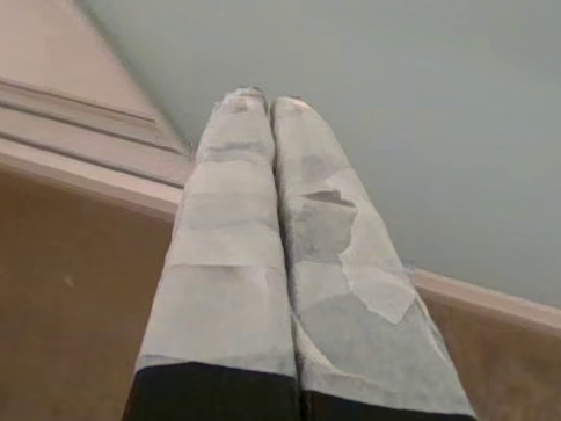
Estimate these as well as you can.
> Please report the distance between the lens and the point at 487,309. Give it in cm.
The depth is 86.0 centimeters.
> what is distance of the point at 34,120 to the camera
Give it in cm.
About 96.7 centimeters.
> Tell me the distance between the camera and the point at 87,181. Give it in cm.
Maybe 93.8 centimeters.
